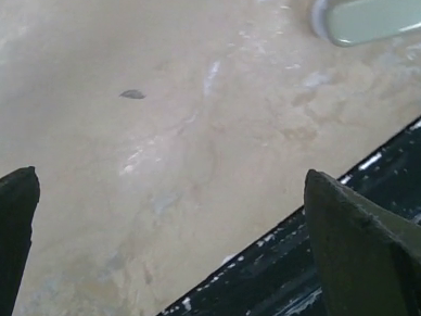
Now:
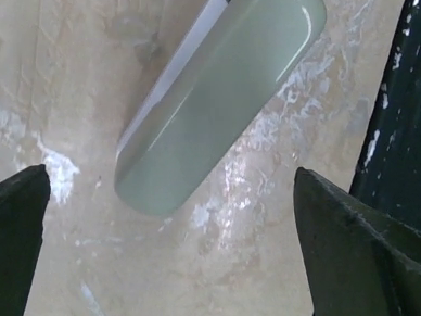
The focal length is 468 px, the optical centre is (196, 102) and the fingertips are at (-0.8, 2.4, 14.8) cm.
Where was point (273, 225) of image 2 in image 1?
[340, 123]
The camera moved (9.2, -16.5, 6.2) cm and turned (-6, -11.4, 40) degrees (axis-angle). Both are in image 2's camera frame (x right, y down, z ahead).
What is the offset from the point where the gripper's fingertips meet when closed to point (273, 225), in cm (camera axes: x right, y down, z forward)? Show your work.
Match in image 1: (340, 123)
Lens distortion: small
Corrected for the turn = (340, 123) rotated by (6, 11.4, -40) degrees = (405, -63)
Disparity in y = -63 - 225 = -288 px
Pixels from centre = -63 - 102 = -165 px
Depth = (focal length * move down - pixels from centre * move ahead) / disparity = (468 * (-16.5) - (-165) * 6.2) / (-288) = (-7722 - (-1023)) / (-288) = -6699 / (-288) = 23.3 cm
Right of the camera = (x - centre x) * depth / focal length = (273 - 196) * 23.3 / 468 = 3.8 cm
Down from the camera = (y - centre y) * depth / focal length = (225 - 102) * 23.3 / 468 = 6.1 cm
Offset = (right, down, depth) - fingertips = (3.8, 6.1, 23.3) - (-0.8, 2.4, 14.8) = (4.6, 3.7, 8.5) cm
Would closing now pinch that exact spot? no
